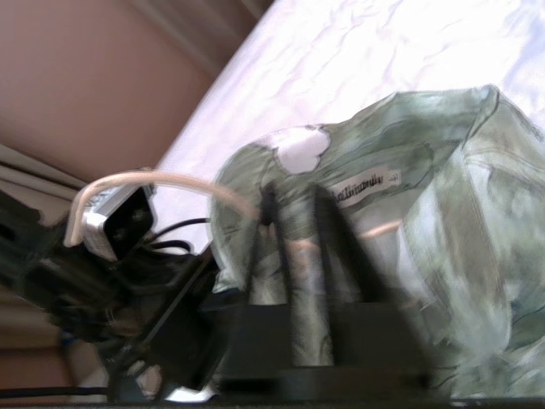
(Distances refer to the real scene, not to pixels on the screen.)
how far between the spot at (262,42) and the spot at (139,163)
41.8 in
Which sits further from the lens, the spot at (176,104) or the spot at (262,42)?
the spot at (176,104)
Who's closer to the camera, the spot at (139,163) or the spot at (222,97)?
the spot at (222,97)
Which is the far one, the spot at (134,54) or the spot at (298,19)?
the spot at (134,54)
